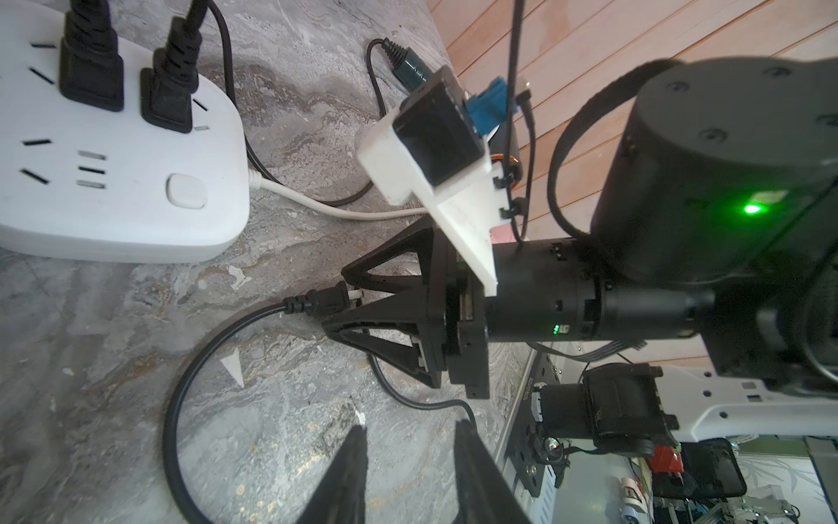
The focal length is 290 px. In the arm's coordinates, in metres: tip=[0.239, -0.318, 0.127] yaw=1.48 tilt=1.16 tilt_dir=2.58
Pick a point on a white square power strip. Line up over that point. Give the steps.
White square power strip: pixel (118, 190)
Going straight down, the gripper lands at: (269, 434)
Gap right in the picture ≈ -0.095 m
Gap up in the picture ≈ 0.085 m
Picture right, in the arm's axes = (cos(yaw), sin(yaw)) = (cos(1.48), sin(1.48)) = (0.091, 0.996)
Picture up, in the arm's axes = (-sin(yaw), cos(yaw)) = (-0.996, 0.091)
Move = gap right * picture right + gap up * picture up = -0.095 * (0.091, 0.996) + 0.085 * (-0.996, 0.091) = (-0.093, -0.087) m
Goal = tip + move = (0.239, -0.318) + (-0.093, -0.087) = (0.146, -0.405) m
Distance to move = sqrt((-0.093)^2 + (-0.087)^2) = 0.127 m
Lined up to begin with (within 0.02 m)? 0.127 >= 0.02, so no
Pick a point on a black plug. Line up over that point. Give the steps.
Black plug: pixel (91, 82)
Going straight down, the gripper lands at: (269, 434)
Gap right in the picture ≈ -0.116 m
Gap up in the picture ≈ 0.119 m
Picture right, in the arm's axes = (cos(yaw), sin(yaw)) = (cos(1.48), sin(1.48)) = (0.091, 0.996)
Picture up, in the arm's axes = (-sin(yaw), cos(yaw)) = (-0.996, 0.091)
Move = gap right * picture right + gap up * picture up = -0.116 * (0.091, 0.996) + 0.119 * (-0.996, 0.091) = (-0.129, -0.105) m
Goal = tip + move = (0.239, -0.318) + (-0.129, -0.105) = (0.110, -0.423) m
Distance to move = sqrt((-0.129)^2 + (-0.105)^2) = 0.166 m
Lined up to begin with (within 0.02 m)? 0.166 >= 0.02, so no
